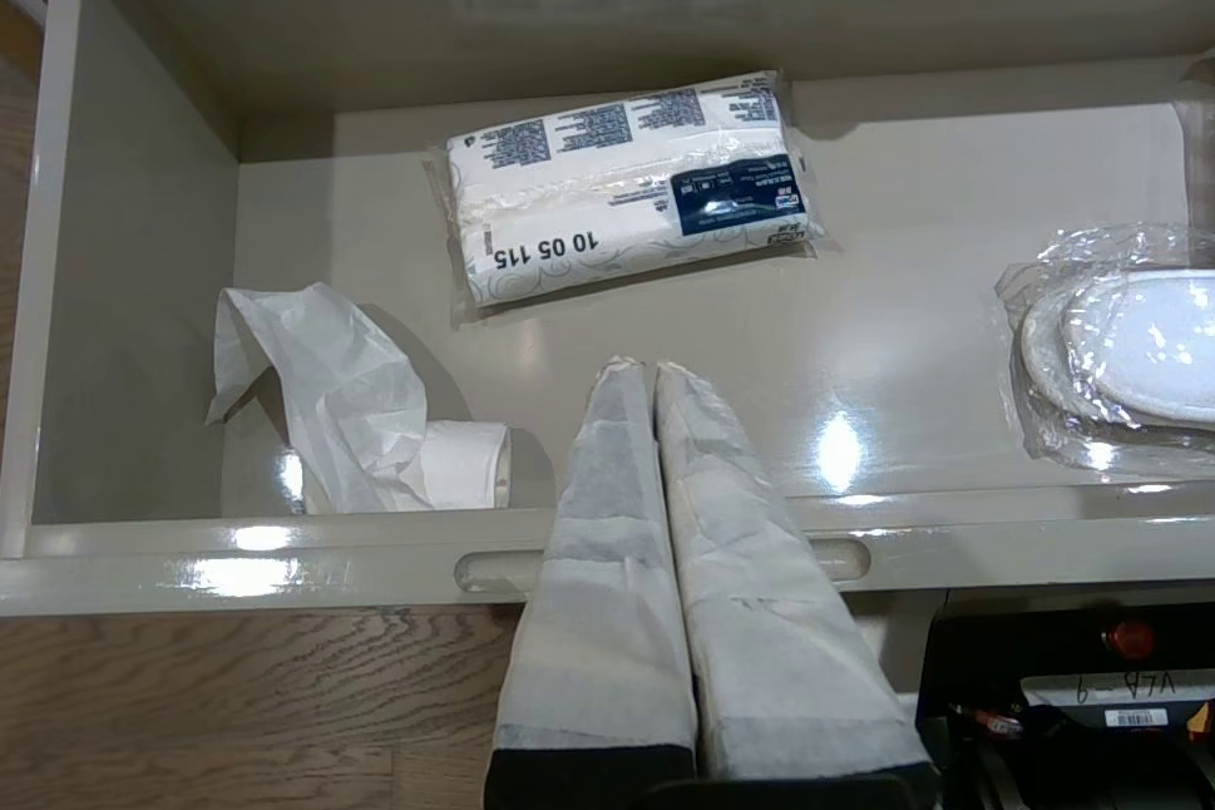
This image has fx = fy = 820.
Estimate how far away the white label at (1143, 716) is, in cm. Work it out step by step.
Real size ≈ 4.2 cm
Edge pixels: (1105, 718), (1166, 716)
Size in pixels = √((1166 - 1105)² + (718 - 716)²) = 61 px
Depth = focal length × real size / size in pixels = 820 × 4.2 / 61 = 56.5 cm
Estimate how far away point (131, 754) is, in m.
0.821
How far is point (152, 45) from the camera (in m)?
0.412
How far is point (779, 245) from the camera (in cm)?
47.8
